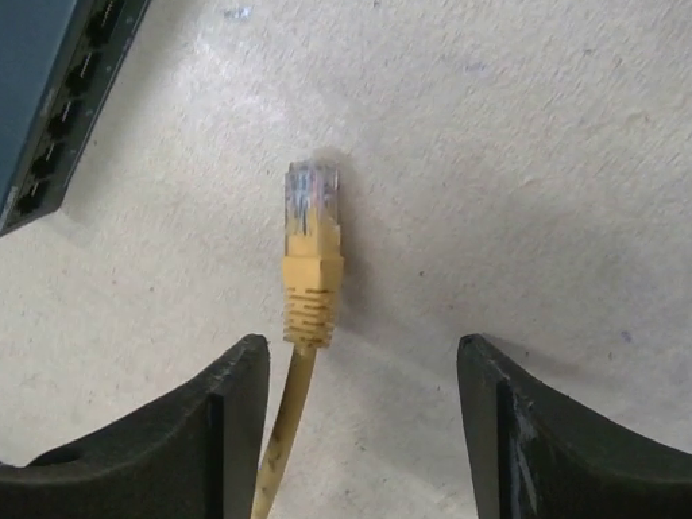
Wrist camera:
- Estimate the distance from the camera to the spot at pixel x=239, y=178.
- 0.156 m
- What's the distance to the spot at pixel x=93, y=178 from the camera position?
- 0.174 m
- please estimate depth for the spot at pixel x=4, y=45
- 0.132 m
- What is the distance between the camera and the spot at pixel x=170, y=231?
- 0.172 m
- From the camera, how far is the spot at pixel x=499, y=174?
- 0.131 m
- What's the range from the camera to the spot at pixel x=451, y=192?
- 0.136 m
